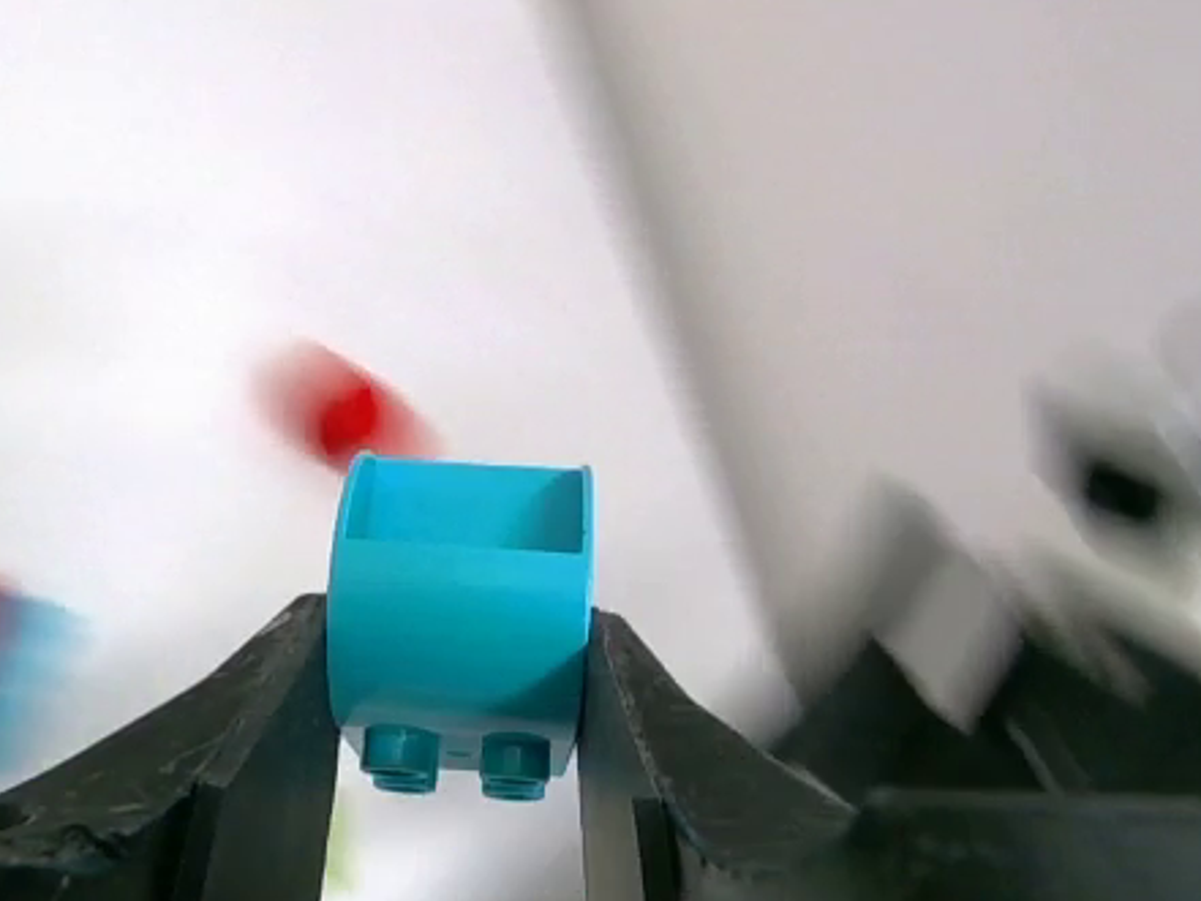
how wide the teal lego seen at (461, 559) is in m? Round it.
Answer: About 0.03 m.
